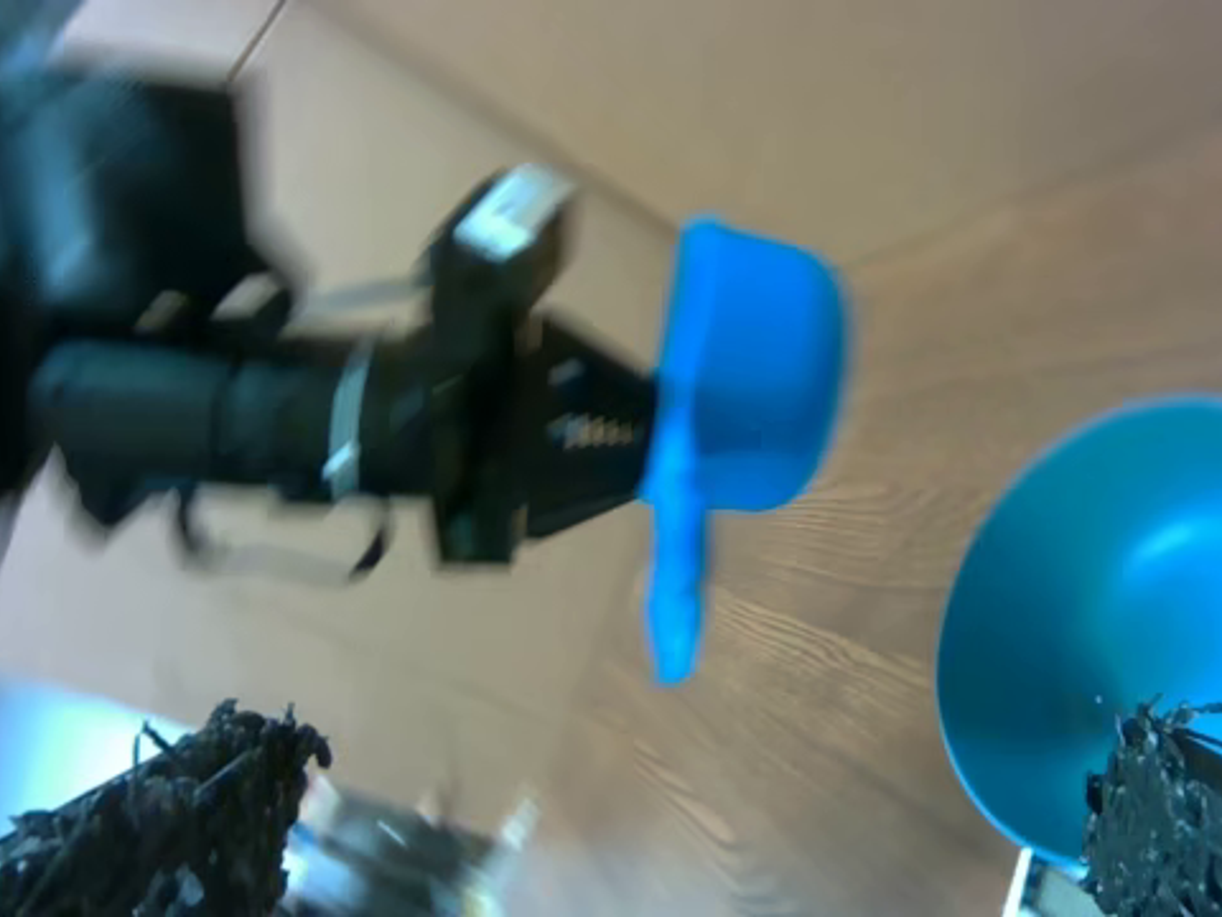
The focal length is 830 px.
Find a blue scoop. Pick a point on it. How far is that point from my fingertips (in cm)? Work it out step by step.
Where the fingertips would meet: pixel (706, 758), depth ≈ 9.5 cm
Blue scoop: pixel (752, 365), depth ≈ 21.9 cm
Forward = object depth − fingertip depth = 21.9 − 9.5 = 12.4 cm
Right of the fingertips ≈ 1.2 cm
Down from the fingertips ≈ -5.9 cm
Straight-line distance = √(forward² + right² + down²) = √(12.4² + 1.2² + (-5.9)²) = 13.8 cm
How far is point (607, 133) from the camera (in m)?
0.80
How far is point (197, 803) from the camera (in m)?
0.07
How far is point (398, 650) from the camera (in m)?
0.95
